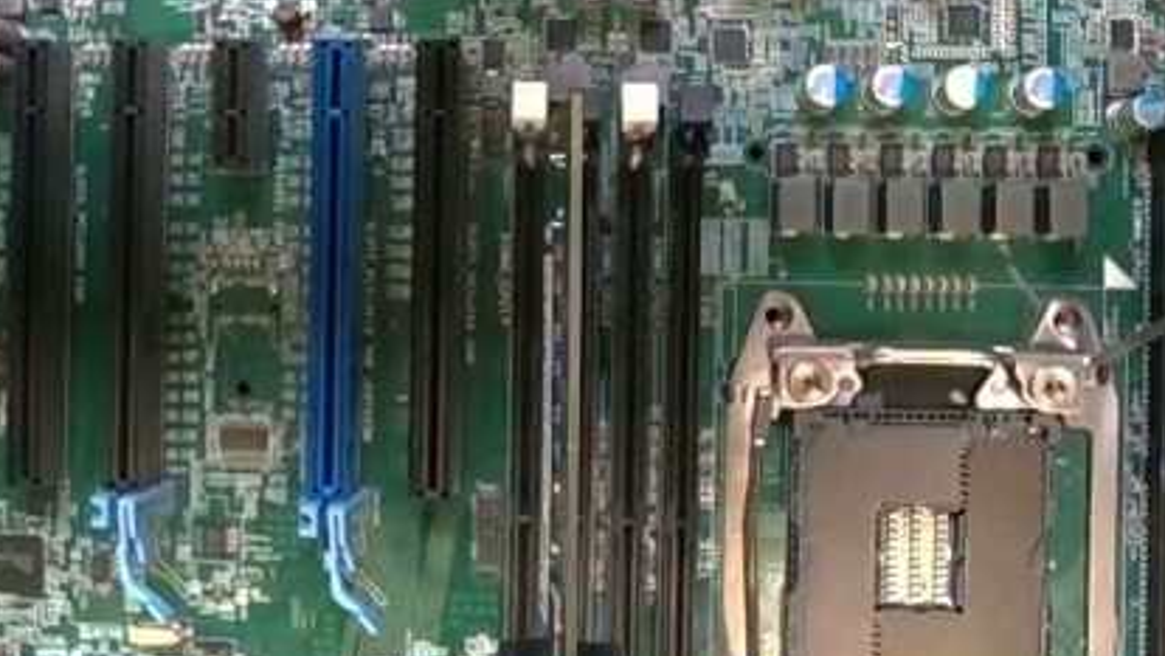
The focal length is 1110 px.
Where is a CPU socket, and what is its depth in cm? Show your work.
Position in the image: (924, 541)
Opposite edges: (720, 547), (1116, 558)
Span in the image = sqrt((1116 - 720)^2 + (558 - 547)^2) = 396 px
Physical span: about 7.8 cm
Depth = focal length * physical span / span in the image = 1110 * 7.8 / 396 = 21.9 cm
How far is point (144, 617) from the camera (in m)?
0.23
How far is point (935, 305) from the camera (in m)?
0.22
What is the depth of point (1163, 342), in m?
0.21
